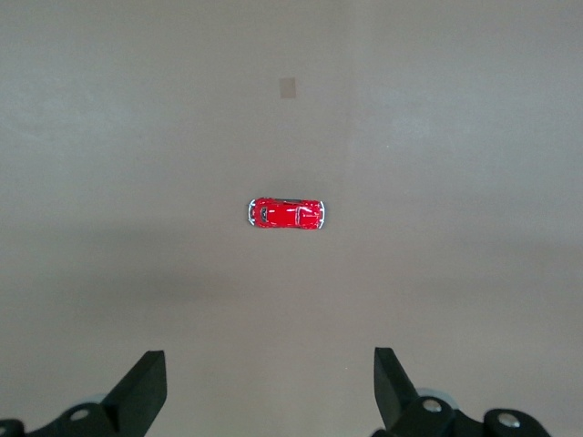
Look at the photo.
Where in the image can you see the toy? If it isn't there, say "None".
<286, 214>
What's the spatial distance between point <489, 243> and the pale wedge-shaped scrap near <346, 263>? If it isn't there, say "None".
None
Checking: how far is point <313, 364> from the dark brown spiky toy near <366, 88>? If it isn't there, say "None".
None
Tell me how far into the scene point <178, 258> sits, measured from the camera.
0.568 m
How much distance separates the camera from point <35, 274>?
0.560 m
